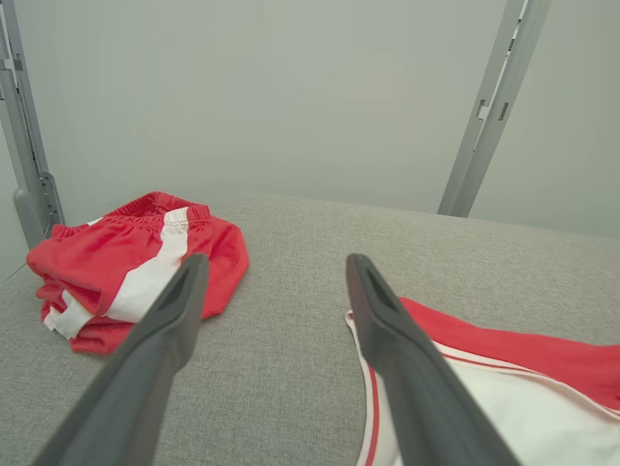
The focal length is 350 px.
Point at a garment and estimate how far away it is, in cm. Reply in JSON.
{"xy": [105, 262], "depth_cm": 26.7}
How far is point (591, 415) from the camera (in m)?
0.198
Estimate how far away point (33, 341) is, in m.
0.261
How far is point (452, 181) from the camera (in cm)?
76.9
